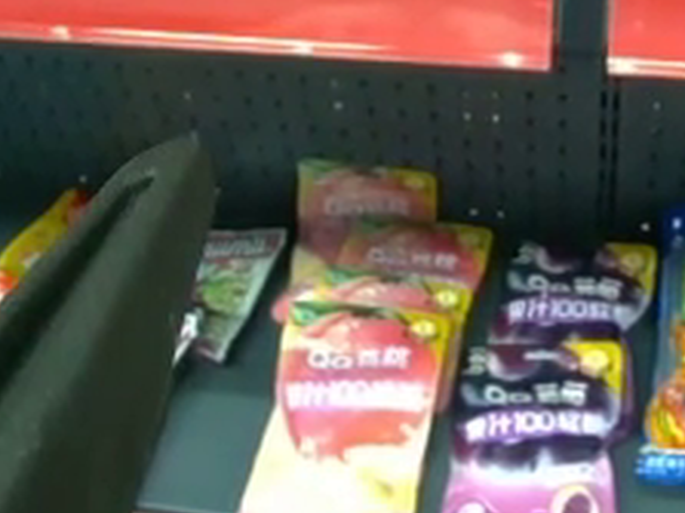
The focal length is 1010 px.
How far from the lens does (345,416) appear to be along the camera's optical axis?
65.4 centimetres

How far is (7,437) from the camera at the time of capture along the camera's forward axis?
0.090 m

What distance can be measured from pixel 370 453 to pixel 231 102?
0.303m

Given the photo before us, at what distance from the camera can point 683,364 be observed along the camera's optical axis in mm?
628

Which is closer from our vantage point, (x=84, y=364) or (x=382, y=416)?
(x=84, y=364)

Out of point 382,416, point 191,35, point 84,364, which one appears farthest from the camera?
point 382,416

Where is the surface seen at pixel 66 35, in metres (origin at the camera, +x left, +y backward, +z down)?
(0.094, -0.375, -0.078)

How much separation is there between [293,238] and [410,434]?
0.763 ft

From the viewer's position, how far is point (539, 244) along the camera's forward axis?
0.755 meters

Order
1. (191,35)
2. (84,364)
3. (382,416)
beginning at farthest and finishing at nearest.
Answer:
(382,416) > (191,35) > (84,364)

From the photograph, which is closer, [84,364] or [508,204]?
[84,364]

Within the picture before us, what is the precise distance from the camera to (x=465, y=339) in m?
0.703

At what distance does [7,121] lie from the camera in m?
0.871

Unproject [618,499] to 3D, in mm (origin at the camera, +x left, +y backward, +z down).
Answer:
(-170, -601, 149)

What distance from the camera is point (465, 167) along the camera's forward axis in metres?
0.768

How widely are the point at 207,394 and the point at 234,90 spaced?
9.00 inches

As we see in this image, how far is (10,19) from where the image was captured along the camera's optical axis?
15.06 inches

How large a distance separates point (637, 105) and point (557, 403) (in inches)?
8.59

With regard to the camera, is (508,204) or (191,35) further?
(508,204)

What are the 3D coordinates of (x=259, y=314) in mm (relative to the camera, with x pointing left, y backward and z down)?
(54, -759, 42)

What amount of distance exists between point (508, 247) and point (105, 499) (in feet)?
2.218

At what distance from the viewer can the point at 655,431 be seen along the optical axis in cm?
60.1

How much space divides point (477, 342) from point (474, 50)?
1.289 feet
